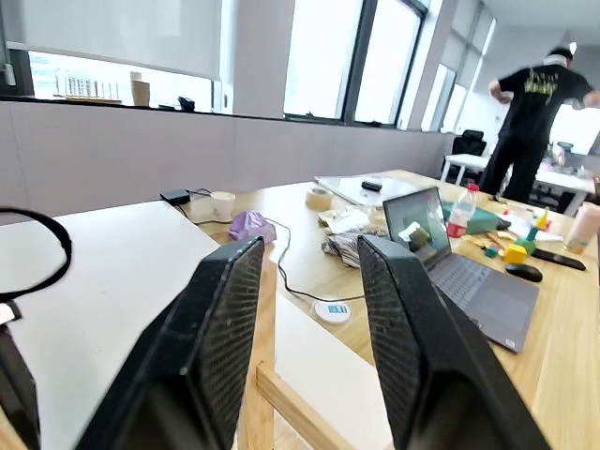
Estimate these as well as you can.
For the spot at pixel 218,311 and the spot at pixel 254,243, which is farther from the camera? Reply in plain English. The farther one is the spot at pixel 254,243.
Report the depth value at the spot at pixel 90,427. Reply in plain English. Roughly 4.6 centimetres from the viewpoint.
Give the depth of the spot at pixel 241,382 relative to the camera. Reply in plain English. The camera is 7.6 centimetres from the spot at pixel 241,382.
Looking at this photo, what's the depth of the spot at pixel 350,247? Reply in plain English. Roughly 79.0 centimetres from the viewpoint.
I'd like the distance from the camera to the spot at pixel 499,246. Reply in plain English. It's roughly 101.4 centimetres from the lens.
